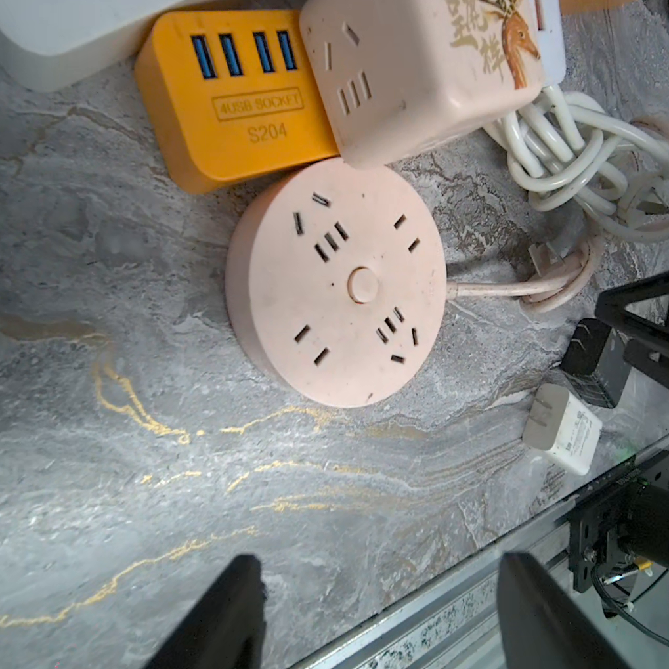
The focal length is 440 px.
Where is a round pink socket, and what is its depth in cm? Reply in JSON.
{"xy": [337, 283], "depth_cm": 18.6}
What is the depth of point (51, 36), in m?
0.12
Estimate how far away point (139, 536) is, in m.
0.17
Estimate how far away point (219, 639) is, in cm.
7.0
